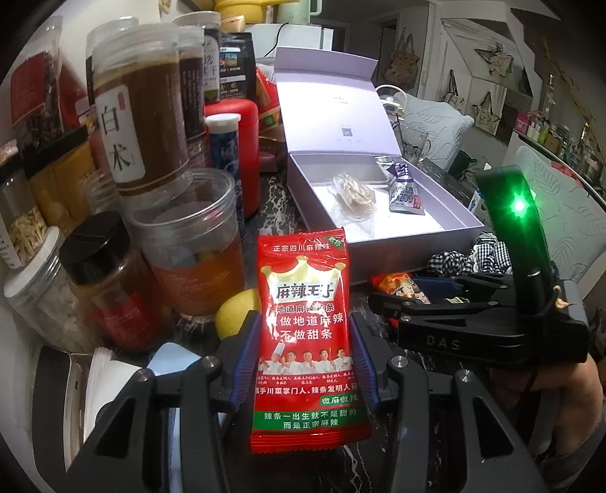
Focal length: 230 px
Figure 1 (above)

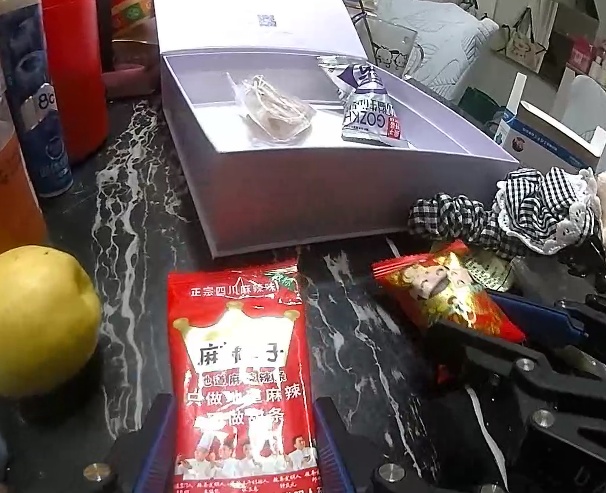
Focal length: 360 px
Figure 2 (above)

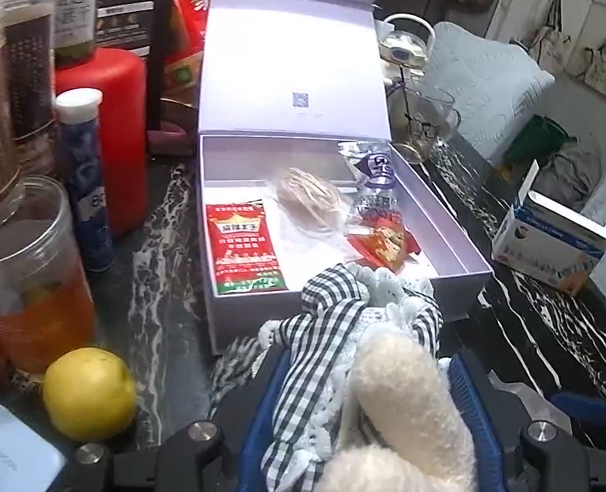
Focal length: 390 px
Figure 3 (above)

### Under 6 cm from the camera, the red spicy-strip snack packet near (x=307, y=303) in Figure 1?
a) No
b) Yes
a)

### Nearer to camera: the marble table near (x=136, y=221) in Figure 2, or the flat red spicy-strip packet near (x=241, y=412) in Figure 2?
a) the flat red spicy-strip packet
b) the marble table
a)

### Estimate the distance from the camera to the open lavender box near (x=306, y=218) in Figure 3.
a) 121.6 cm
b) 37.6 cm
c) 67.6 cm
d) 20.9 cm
b)

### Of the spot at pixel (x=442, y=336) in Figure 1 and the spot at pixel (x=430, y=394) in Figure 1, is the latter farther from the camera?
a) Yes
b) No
b)

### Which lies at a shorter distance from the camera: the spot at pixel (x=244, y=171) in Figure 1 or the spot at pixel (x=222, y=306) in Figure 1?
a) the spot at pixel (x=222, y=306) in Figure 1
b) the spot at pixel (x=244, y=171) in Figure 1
a)

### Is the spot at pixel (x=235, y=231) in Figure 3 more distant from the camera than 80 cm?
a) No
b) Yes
a)

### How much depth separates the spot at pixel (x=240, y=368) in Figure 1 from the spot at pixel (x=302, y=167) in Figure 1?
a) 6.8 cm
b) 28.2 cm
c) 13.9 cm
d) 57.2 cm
b)

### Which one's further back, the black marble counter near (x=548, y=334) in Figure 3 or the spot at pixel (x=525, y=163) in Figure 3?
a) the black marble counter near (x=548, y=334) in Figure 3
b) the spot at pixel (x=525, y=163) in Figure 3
b)

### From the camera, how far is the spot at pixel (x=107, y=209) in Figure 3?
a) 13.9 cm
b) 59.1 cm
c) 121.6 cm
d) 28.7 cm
d)

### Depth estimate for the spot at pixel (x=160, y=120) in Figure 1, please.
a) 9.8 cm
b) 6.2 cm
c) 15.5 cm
a)

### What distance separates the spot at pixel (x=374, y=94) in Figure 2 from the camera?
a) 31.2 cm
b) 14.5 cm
a)

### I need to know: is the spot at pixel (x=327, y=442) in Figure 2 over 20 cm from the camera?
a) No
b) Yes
a)

